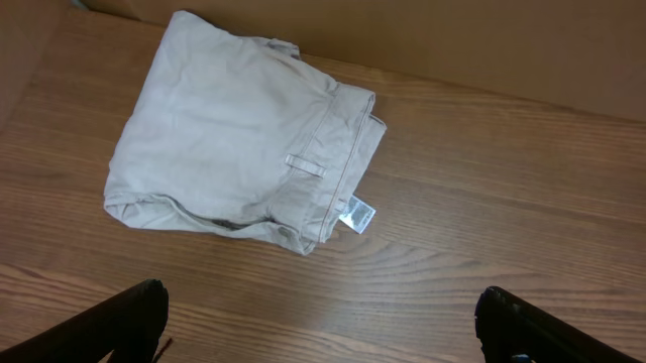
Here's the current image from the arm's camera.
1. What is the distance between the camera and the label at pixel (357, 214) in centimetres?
Around 42.8 centimetres
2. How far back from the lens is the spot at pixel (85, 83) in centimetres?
Around 46.9 centimetres
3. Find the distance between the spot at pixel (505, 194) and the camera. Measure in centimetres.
Around 45.0 centimetres
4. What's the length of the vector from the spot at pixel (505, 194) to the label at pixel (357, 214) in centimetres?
Around 20.9 centimetres
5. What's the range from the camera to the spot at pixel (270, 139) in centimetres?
Around 40.8 centimetres
